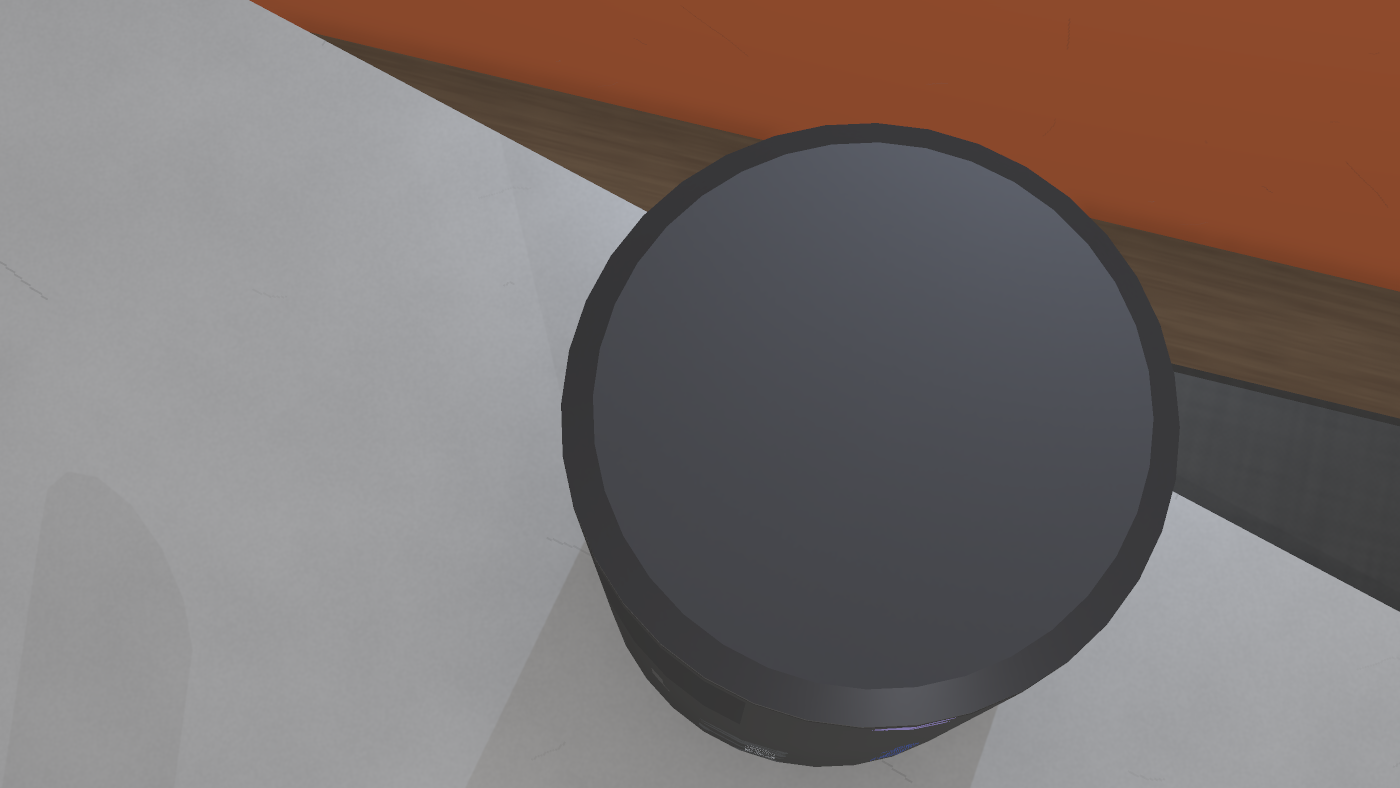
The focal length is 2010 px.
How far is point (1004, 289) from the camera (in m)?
0.240
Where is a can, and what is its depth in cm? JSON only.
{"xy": [865, 439], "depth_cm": 23.6}
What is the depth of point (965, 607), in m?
0.231
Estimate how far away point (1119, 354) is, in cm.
23.8
